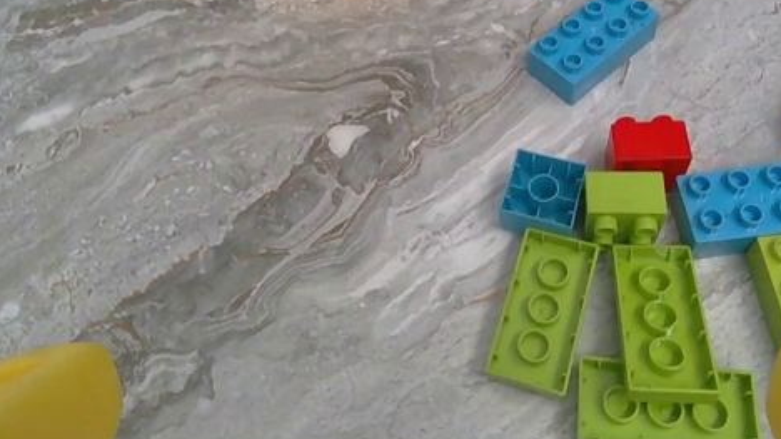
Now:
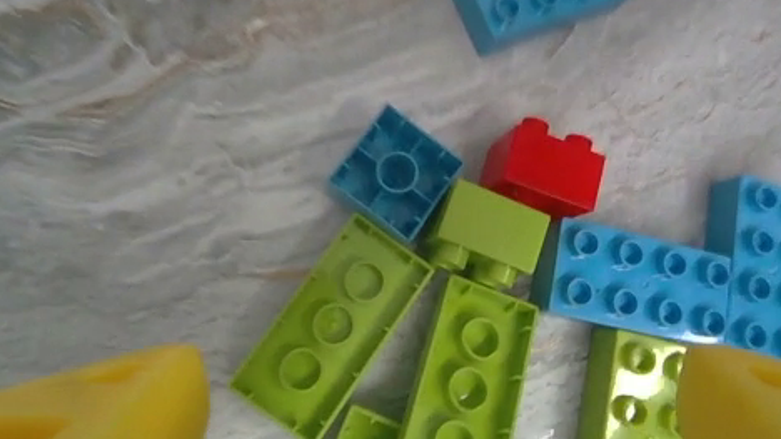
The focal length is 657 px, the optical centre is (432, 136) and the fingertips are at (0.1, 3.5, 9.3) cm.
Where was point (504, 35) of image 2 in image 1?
[579, 79]
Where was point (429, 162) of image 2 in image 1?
[563, 175]
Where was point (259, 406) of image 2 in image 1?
[515, 387]
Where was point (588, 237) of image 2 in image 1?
[700, 181]
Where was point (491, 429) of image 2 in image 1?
[691, 338]
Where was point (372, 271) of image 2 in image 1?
[556, 262]
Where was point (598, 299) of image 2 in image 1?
[730, 221]
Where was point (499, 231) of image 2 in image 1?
[628, 192]
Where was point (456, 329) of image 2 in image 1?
[634, 282]
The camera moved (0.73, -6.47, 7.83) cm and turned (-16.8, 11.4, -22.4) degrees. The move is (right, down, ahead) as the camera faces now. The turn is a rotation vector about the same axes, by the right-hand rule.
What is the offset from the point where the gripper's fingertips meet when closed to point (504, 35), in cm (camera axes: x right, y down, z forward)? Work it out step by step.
Match in image 1: (579, 79)
Lens distortion: small
Without the rotation = (579, 79) rotated by (16.8, -11.4, 22.4) degrees = (502, -78)
Disparity in y = -78 - 35 = -113 px
Pixels from centre = -78 - 136 = -214 px
Depth = (focal length * move down - pixels from centre * move ahead) / disparity = (657 * (-6.47) - (-214) * 7.83) / (-113) = (-4250.79 - (-1675.62)) / (-113) = -2575.17 / (-113) = 22.8 cm
Right of the camera = (x - centre x) * depth / focal length = (504 - 432) * 22.8 / 657 = 2.5 cm
Down from the camera = (y - centre y) * depth / focal length = (35 - 136) * 22.8 / 657 = -3.5 cm
Offset = (right, down, depth) - fingertips = (2.5, -3.5, 22.8) - (0.1, 3.5, 9.3) = (2.4, -7.0, 13.5) cm
Between the fingers? no
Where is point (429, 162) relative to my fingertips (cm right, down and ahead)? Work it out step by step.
Match in image 1: (563, 175)
Lens distortion: small
Without the rotation = (563, 175) rotated by (16.8, -11.4, 22.4) degrees = (447, 7)
Disparity in y = 7 - 162 = -155 px
Pixels from centre = 7 - 136 = -129 px
Depth = (focal length * move down - pixels from centre * move ahead) / disparity = (657 * (-6.47) - (-129) * 7.83) / (-155) = (-4250.79 - (-1010.07)) / (-155) = -3240.72 / (-155) = 20.9 cm
Right of the camera = (x - centre x) * depth / focal length = (429 - 432) * 20.9 / 657 = -0.1 cm
Down from the camera = (y - centre y) * depth / focal length = (162 - 136) * 20.9 / 657 = 0.8 cm
Offset = (right, down, depth) - fingertips = (-0.1, 0.8, 20.9) - (0.1, 3.5, 9.3) = (-0.2, -2.7, 11.6) cm
Between the fingers? no
